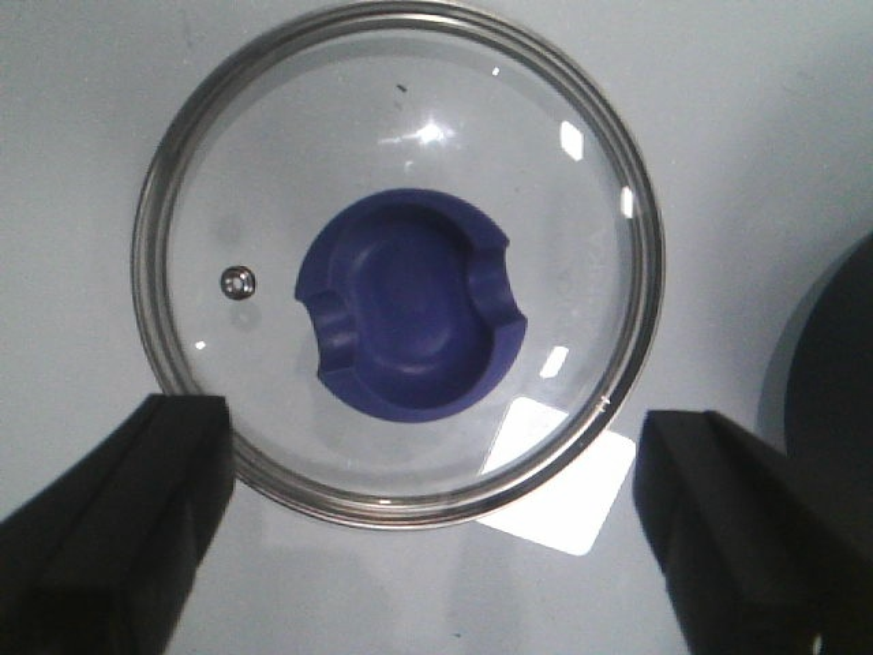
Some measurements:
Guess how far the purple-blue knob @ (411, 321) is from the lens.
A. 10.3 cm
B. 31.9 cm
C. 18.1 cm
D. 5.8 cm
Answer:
C
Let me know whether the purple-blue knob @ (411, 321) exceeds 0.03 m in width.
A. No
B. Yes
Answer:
B
